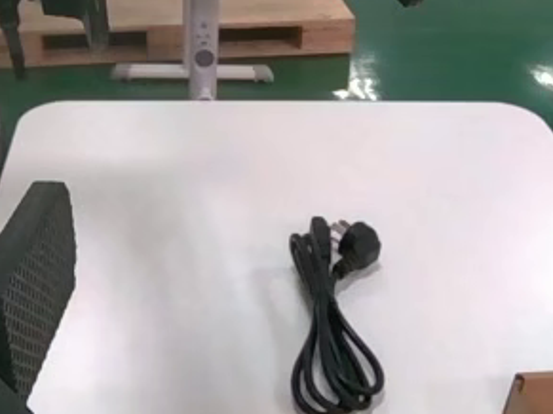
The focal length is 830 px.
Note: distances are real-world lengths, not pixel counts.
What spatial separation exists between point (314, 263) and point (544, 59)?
220.7 cm

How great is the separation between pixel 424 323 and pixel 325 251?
100 mm

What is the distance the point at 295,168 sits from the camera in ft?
2.76

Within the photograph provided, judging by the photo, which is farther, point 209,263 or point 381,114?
point 381,114

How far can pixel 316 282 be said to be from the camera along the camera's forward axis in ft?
2.20

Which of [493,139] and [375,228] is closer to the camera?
[375,228]

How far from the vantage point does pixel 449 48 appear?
2720 millimetres

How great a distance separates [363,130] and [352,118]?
0.03 m

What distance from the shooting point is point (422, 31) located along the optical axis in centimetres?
282.4

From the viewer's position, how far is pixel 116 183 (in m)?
0.82

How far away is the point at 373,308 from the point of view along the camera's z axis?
67.7cm

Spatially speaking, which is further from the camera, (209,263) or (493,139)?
(493,139)

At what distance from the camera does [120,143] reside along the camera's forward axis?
880 millimetres

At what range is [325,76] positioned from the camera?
254.7cm

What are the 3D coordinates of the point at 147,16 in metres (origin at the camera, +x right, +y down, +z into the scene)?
(-0.376, -0.559, 2.398)

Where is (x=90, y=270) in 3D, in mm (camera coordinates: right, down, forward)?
(-159, 54, 717)

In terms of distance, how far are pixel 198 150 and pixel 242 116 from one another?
0.08 m

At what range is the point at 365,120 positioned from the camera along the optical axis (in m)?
0.91

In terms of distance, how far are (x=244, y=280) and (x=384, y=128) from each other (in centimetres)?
28.5

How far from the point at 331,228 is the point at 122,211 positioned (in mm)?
201

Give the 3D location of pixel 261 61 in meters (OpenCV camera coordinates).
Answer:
(-0.047, -0.464, 2.618)
